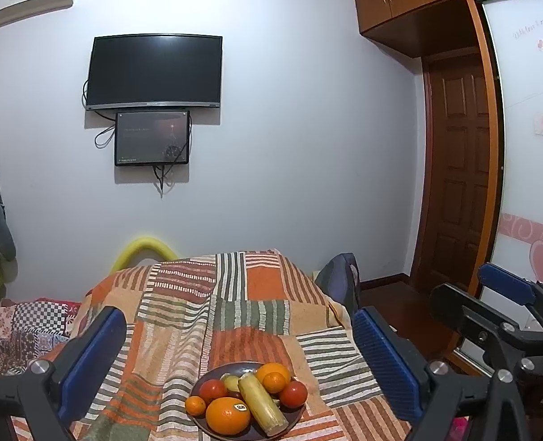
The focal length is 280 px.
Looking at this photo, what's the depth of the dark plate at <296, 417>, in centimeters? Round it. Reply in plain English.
The image puts the dark plate at <296, 417> at a depth of 35 cm.
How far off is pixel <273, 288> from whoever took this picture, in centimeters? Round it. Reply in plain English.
Relative to the camera, pixel <273, 288> sits at a depth of 80 cm.
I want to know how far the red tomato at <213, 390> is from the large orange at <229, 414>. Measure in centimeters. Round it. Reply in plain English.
Taking depth into account, the red tomato at <213, 390> and the large orange at <229, 414> are 6 cm apart.
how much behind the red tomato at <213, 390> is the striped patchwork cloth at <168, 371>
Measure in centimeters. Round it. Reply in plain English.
Relative to the camera, the striped patchwork cloth at <168, 371> is deeper than the red tomato at <213, 390> by 8 cm.
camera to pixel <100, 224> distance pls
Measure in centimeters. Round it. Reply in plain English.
From the look of it, pixel <100, 224> is 129 cm from the camera.
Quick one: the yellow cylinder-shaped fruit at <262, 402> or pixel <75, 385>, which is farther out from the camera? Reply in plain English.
Seen from the camera, of pixel <75, 385> and the yellow cylinder-shaped fruit at <262, 402> the further one is the yellow cylinder-shaped fruit at <262, 402>.
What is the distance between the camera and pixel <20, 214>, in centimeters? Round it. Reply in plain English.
Pixel <20, 214> lies at roughly 107 cm from the camera.
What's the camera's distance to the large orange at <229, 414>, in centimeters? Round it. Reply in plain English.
Looking through the camera, the large orange at <229, 414> is about 32 cm away.
